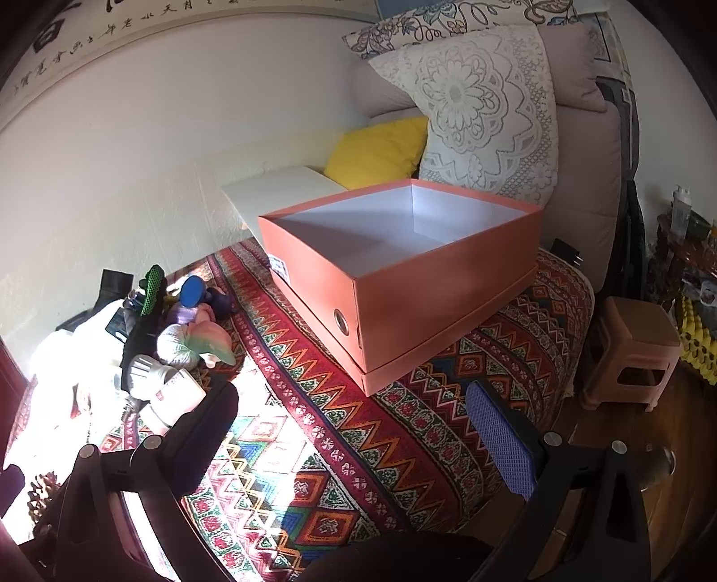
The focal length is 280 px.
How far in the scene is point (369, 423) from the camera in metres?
0.24

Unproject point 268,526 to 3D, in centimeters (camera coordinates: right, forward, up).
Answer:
(-7.0, 16.5, -18.2)

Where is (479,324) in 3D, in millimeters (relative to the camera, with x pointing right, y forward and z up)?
(168, 340, -26)

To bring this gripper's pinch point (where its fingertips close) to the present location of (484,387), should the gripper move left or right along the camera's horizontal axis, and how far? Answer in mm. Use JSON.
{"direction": "right", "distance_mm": 50}

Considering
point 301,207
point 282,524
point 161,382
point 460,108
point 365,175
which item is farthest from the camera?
point 365,175

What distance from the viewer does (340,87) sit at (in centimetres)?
83.1

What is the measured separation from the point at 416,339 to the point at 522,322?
0.627 ft

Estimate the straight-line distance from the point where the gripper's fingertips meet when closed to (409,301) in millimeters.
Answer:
126

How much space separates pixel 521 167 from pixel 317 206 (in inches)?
19.16

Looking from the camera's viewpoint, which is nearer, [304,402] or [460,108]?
[304,402]

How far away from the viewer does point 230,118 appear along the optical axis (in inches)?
26.92

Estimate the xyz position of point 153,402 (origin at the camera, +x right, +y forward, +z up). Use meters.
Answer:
(-0.220, 0.233, -0.108)

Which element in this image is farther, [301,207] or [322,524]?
[301,207]

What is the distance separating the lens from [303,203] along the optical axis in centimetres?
46.1

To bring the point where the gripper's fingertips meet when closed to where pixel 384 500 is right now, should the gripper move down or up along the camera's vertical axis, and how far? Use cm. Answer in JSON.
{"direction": "down", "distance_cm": 12.1}

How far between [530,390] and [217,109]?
1045 mm

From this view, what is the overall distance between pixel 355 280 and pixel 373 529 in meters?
0.20

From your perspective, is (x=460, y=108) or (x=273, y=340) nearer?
(x=273, y=340)

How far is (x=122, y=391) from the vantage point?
10.33 inches

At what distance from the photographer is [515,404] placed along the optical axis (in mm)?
253

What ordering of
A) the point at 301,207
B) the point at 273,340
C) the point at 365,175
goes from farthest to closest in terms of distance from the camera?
1. the point at 365,175
2. the point at 301,207
3. the point at 273,340

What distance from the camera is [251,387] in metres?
0.30

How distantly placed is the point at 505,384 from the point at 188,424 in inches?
11.88

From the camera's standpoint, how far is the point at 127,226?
2.043 feet

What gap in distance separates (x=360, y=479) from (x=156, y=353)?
307 millimetres

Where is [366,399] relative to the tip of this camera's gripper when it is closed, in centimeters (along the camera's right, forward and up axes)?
(1.2, 13.9, -5.9)

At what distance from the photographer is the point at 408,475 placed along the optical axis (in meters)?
0.20
